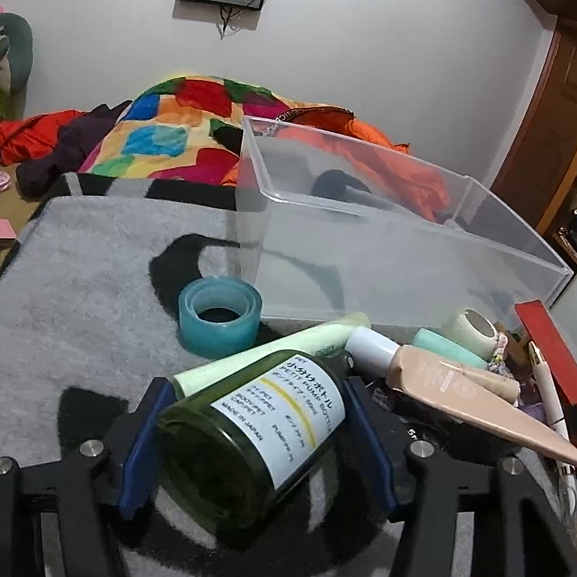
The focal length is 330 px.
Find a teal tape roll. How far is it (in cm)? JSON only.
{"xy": [208, 339], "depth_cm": 14.1}
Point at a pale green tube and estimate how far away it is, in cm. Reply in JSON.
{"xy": [322, 339], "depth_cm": 15.2}
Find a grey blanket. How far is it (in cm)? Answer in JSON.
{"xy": [65, 344], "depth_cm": 13.4}
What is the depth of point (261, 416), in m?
0.079
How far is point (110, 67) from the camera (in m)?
1.239
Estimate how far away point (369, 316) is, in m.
0.186
